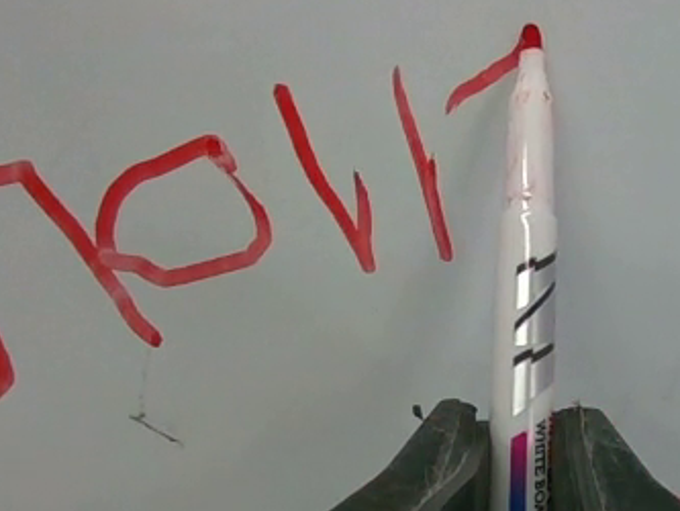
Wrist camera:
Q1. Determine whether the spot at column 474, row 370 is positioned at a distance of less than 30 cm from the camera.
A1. yes

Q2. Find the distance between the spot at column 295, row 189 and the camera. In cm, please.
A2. about 15.7 cm

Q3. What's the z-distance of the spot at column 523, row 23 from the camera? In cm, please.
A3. about 15.1 cm

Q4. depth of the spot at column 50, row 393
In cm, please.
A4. about 16.5 cm

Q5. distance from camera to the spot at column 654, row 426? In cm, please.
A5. about 19.1 cm

